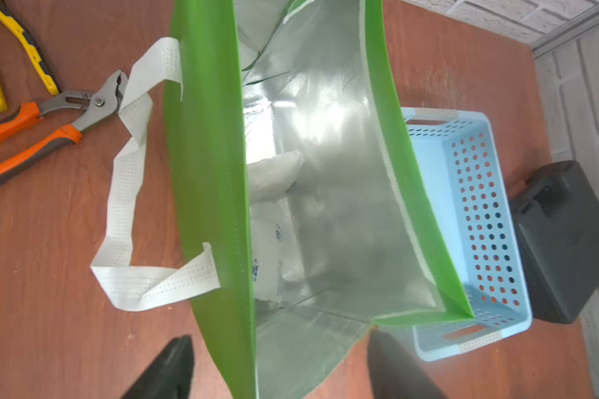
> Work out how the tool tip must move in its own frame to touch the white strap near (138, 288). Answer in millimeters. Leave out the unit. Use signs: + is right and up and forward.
[-86, -44, 65]
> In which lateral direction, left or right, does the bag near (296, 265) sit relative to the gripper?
right
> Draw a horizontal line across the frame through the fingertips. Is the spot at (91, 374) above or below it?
below
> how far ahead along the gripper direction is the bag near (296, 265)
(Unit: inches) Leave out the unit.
9.2
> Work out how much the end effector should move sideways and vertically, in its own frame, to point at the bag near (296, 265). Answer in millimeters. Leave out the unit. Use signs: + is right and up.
[18, -179]
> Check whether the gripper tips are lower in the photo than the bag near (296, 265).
yes
